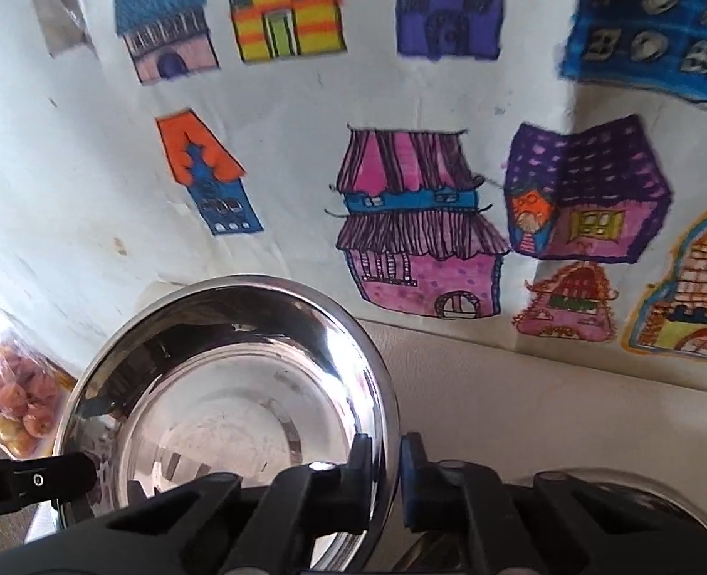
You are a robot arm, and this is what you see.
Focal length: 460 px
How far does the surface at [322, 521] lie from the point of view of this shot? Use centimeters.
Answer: Approximately 9 cm.
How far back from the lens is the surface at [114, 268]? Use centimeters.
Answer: About 33 cm.
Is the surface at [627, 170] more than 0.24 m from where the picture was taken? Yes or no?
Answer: no
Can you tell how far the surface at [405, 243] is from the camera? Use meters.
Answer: The depth is 0.20 m.
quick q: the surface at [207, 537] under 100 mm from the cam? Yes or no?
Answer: yes
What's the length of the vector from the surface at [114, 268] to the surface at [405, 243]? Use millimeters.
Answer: It's about 249 mm.
